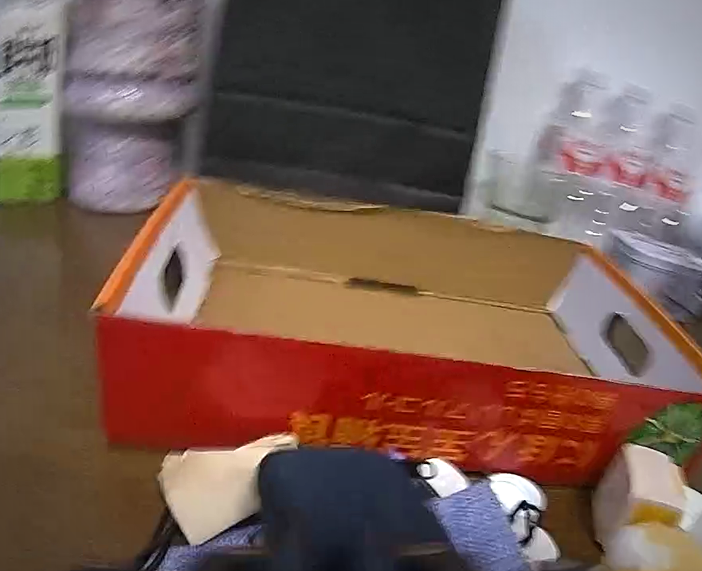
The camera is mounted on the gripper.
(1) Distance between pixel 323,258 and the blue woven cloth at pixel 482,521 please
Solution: Approx. 288 mm
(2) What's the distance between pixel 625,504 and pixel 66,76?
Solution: Approx. 562 mm
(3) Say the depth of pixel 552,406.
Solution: Approx. 261 mm
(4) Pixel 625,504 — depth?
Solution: Approx. 231 mm
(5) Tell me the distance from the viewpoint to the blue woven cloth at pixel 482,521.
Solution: Approx. 200 mm
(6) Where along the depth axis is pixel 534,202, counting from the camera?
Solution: Approx. 568 mm
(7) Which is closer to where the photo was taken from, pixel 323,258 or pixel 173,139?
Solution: Pixel 323,258
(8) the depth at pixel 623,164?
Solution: Approx. 610 mm
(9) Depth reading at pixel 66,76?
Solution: Approx. 501 mm
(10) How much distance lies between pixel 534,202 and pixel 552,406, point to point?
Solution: Approx. 348 mm
